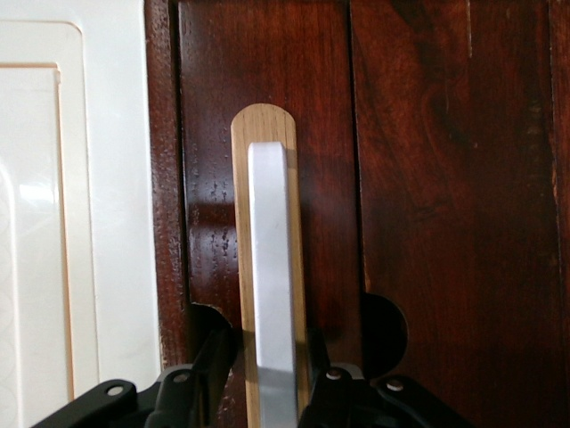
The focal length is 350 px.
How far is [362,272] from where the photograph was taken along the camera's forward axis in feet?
0.531

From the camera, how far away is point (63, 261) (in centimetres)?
15.8

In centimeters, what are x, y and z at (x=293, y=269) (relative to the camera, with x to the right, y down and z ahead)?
(0.2, 1.9, 13.3)

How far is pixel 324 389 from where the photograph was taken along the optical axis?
0.345 feet

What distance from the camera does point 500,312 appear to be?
6.53 inches

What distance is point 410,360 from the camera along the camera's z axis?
0.538 feet

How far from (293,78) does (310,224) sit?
6.7 centimetres

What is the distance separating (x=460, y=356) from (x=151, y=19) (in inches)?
8.38

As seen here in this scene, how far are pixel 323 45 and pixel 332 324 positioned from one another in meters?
0.129

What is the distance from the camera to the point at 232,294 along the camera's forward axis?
16.1cm

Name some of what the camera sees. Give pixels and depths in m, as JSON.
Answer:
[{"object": "handle", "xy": [270, 241], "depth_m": 0.129}]

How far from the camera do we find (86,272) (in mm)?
158

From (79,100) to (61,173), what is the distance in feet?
0.112

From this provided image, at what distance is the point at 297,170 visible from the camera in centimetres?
15.5

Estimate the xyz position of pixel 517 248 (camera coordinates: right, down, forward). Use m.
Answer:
(0.111, 0.014, 0.165)
